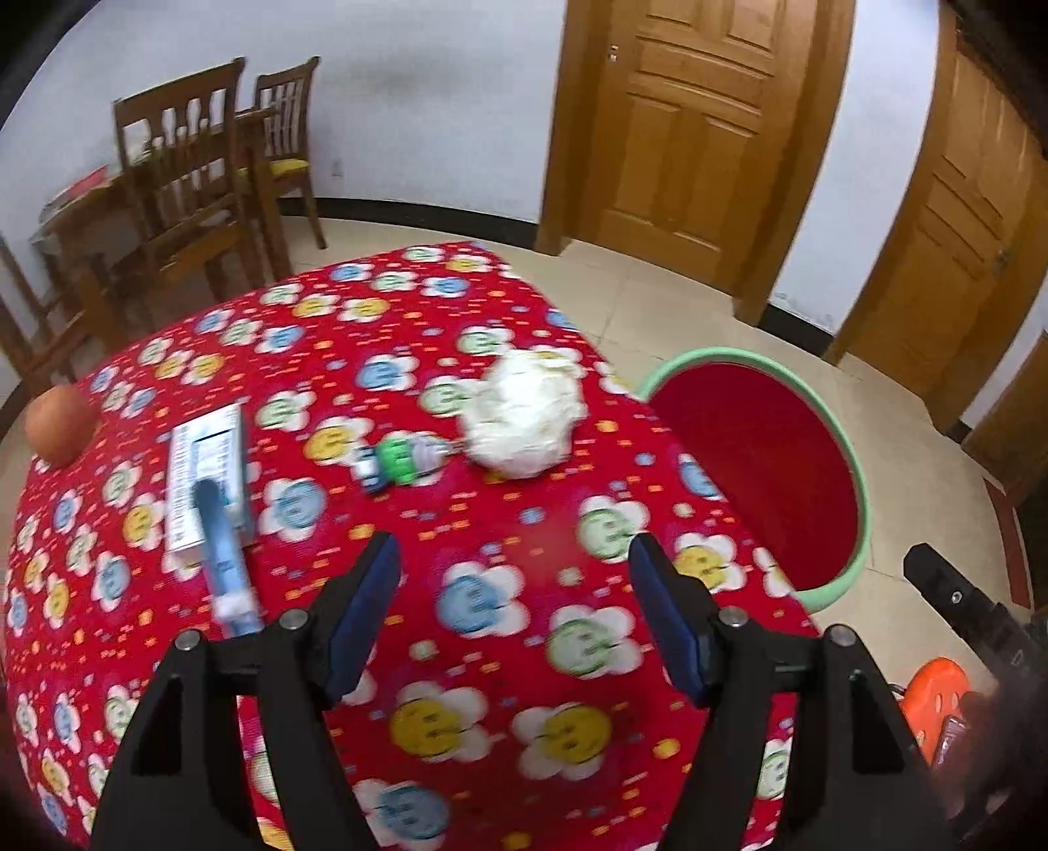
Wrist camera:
- Say how far the crumpled white paper ball located at (527, 412) is from the red flowered tablecloth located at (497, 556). Report lengths in m.
- 0.068 m.
- Measure the width of the crumpled white paper ball from the image. Report lengths in m.
- 0.065 m.
- How far is the crumpled white paper ball from where the picture was taken? Report lengths in m.
- 0.184 m.
- I want to know how far the blue toothbrush-like stick is from the camera. Report lengths in m.
- 0.139 m.
